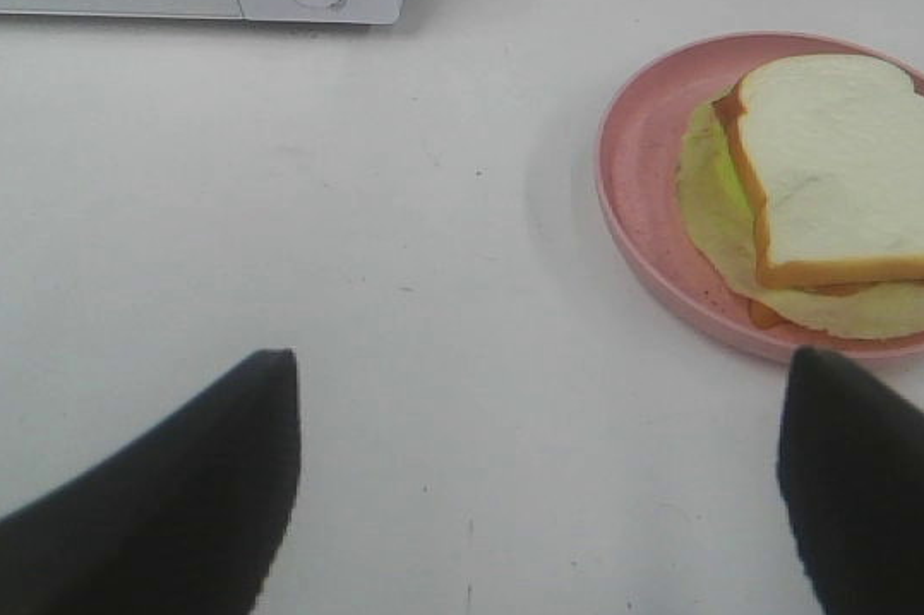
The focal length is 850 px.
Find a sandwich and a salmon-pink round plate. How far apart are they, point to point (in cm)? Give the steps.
Sandwich: at (830, 199), depth ~ 38.9 cm
Salmon-pink round plate: at (643, 125), depth ~ 47.1 cm
Gap across the image ~ 8.4 cm
Depth gap = 47.1 - 38.9 = 8.2 cm
Straight-line distance = sqrt(gap across the image**2 + depth gap**2) = sqrt(8.4**2 + 8.2**2) = 11.7 cm
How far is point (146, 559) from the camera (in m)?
0.07
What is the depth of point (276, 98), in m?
0.50
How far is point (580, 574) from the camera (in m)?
0.34
